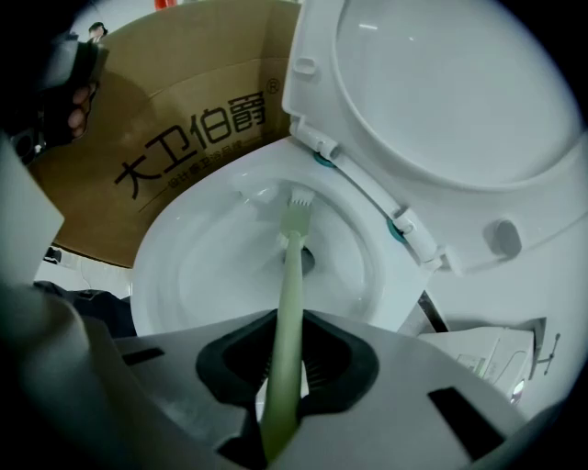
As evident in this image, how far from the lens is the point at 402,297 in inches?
6.00

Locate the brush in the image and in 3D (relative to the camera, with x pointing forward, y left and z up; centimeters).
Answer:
(291, 262), at (12.8, 0.2, -2.2)

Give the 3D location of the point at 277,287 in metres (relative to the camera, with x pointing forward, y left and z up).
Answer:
(0.326, 0.042, -0.117)

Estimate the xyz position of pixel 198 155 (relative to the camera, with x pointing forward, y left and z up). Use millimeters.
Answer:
(233, 201, 178)

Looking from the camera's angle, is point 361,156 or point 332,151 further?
point 332,151

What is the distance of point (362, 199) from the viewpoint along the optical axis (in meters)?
0.193

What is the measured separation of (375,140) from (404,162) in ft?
0.132

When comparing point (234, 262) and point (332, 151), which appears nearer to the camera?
point (332, 151)

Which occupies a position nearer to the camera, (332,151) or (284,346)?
(284,346)

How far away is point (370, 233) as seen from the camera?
0.182 meters

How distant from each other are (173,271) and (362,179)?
337mm

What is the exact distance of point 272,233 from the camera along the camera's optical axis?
0.317 metres

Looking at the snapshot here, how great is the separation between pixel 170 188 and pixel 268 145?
0.236 metres

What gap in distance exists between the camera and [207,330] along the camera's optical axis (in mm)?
64

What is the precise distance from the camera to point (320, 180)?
20.5 centimetres

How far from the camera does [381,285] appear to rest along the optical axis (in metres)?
0.161

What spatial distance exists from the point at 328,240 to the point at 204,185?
246 mm

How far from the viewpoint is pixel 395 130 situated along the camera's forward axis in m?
0.106
